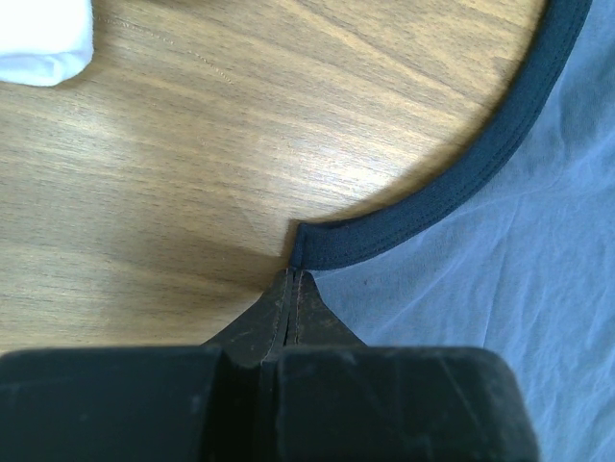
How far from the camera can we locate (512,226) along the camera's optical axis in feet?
0.614

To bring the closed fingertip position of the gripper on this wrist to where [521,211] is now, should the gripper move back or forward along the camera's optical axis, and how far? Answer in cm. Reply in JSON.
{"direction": "forward", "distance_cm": 3.6}

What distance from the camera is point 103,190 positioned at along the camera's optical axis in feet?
0.398

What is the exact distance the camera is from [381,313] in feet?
0.570

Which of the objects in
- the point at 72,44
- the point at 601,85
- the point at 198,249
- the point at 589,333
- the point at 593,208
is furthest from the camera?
the point at 589,333

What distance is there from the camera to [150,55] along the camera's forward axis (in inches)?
4.54

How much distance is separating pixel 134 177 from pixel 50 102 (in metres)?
0.031

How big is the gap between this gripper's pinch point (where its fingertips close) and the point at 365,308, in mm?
40

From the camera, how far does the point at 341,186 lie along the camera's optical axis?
149 mm

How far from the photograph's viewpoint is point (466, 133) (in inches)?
6.36

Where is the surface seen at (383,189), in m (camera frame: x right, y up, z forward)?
(0.031, 0.020, 0.156)

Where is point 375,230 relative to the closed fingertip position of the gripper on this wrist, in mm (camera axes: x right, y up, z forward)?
(33, 19, 8)

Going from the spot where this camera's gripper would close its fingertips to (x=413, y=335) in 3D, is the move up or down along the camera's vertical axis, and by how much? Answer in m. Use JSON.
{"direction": "down", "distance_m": 0.032}

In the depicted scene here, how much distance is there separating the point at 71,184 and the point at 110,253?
0.025 meters

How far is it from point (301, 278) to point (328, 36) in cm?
8.5

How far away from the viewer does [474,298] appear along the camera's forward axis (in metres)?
0.191

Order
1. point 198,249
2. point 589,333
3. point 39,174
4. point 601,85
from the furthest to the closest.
point 589,333 → point 601,85 → point 198,249 → point 39,174

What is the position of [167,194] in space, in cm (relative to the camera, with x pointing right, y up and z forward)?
(-4.9, 1.4, 12.9)

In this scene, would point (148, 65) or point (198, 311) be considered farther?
point (198, 311)

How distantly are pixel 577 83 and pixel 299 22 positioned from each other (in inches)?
5.43

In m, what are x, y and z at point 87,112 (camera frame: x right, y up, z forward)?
(-0.068, 0.038, 0.114)

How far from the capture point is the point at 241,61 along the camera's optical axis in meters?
0.124

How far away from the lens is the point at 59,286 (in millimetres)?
125

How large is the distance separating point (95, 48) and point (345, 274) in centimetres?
11.9

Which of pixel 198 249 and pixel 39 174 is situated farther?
pixel 198 249

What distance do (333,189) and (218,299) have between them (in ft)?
0.204
